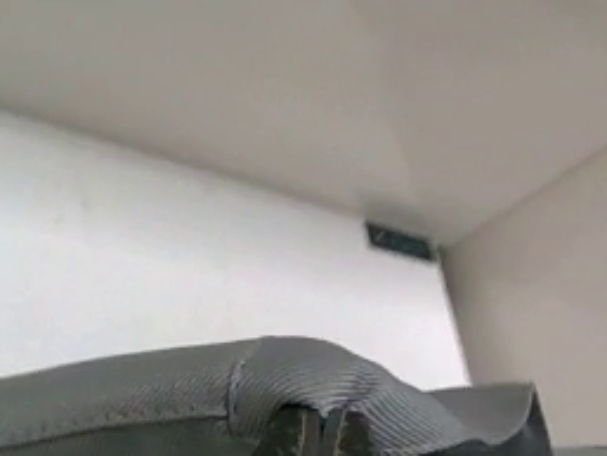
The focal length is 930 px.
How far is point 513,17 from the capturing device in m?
0.762

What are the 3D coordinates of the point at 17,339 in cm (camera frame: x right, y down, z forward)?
(-19.9, 7.8, 65.5)

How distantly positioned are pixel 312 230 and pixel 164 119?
20.5 centimetres

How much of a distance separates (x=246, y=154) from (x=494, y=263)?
33.3 centimetres

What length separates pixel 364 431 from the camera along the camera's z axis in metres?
0.129

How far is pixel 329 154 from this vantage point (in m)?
0.889

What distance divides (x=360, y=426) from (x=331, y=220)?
83.0cm

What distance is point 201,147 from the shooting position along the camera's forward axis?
2.783 feet

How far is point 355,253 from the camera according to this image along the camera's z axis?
37.94 inches

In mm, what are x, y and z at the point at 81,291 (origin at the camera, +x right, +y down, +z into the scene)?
(-167, 49, 711)

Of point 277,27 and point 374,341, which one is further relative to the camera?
point 374,341

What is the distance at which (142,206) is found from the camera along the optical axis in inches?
31.33

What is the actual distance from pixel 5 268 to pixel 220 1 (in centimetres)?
24.7

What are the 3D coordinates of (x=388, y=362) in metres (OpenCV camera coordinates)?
(0.085, 0.134, 0.913)

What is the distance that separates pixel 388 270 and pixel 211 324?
0.887 feet

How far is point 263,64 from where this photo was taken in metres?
0.764

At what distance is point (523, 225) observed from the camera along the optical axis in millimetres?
1020

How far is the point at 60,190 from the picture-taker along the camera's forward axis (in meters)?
0.745

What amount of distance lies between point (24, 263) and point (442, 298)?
1.641 ft
